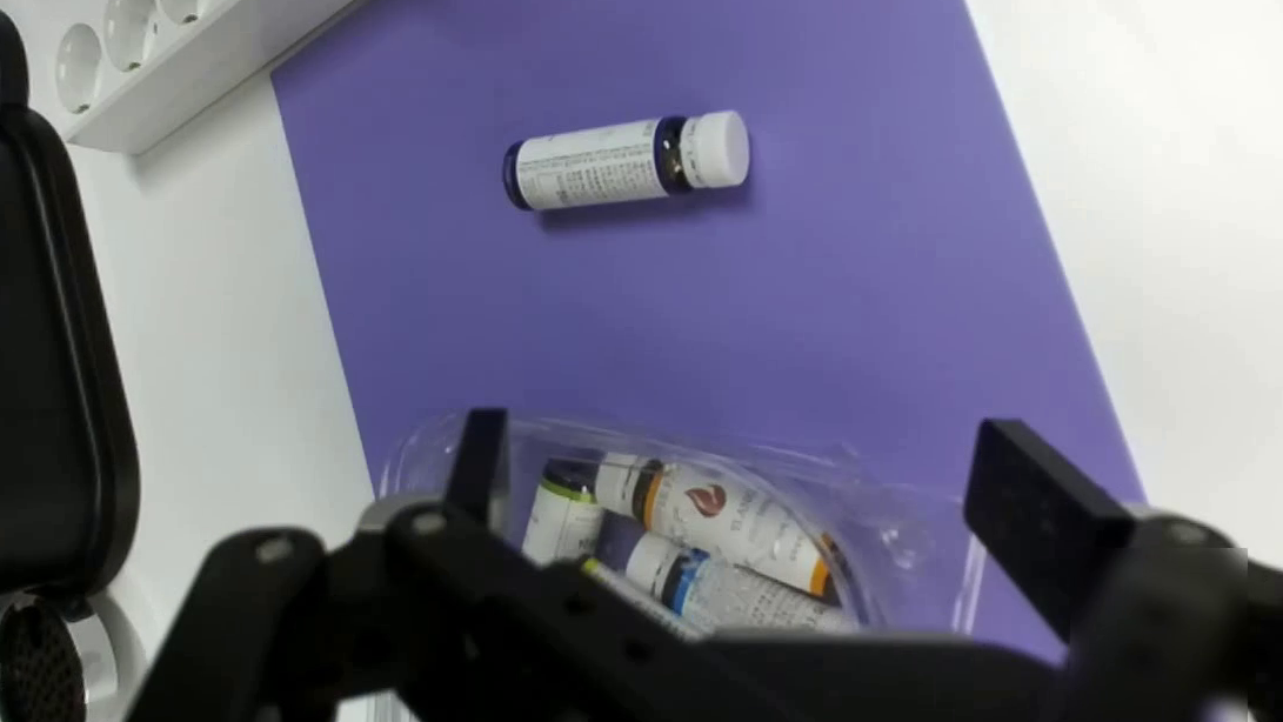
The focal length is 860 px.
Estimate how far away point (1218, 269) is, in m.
0.209
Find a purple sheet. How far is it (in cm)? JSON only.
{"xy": [827, 305], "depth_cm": 25.7}
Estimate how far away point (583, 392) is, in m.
0.301
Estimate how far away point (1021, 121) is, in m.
0.229
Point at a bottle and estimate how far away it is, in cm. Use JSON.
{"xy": [669, 155], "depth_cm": 25.6}
